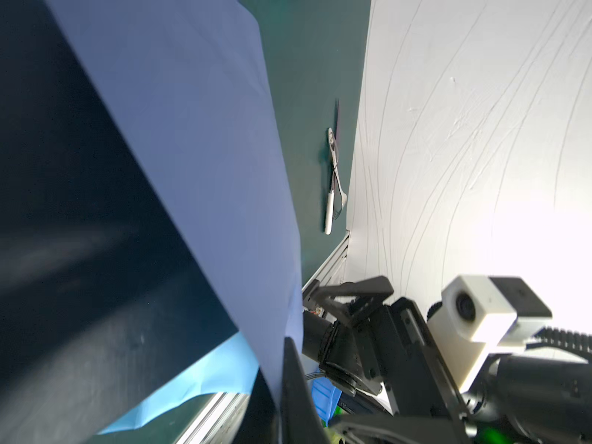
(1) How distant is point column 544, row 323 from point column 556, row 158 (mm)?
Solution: 443 mm
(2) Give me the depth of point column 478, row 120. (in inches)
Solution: 18.9 in
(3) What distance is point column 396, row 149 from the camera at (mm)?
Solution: 563 mm
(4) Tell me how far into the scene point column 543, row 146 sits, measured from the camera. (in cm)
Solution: 45.6 cm
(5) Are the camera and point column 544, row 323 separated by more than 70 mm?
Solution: Yes
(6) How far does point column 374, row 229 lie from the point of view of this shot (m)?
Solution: 0.656 m
